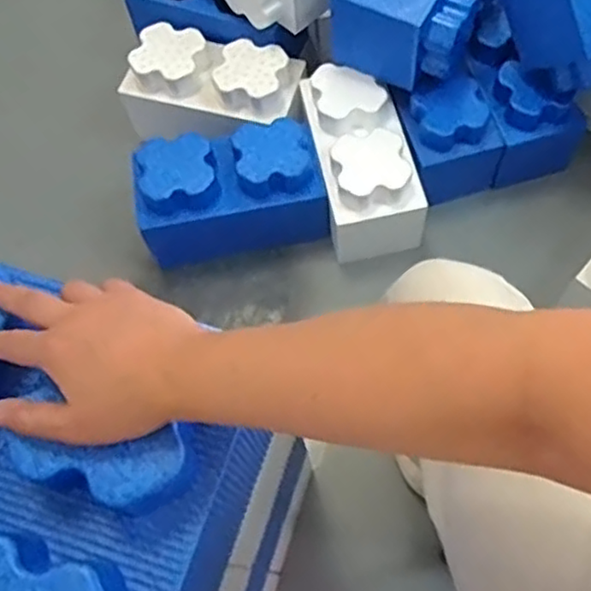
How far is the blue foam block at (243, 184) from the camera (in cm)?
112.7
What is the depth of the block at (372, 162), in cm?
115.6
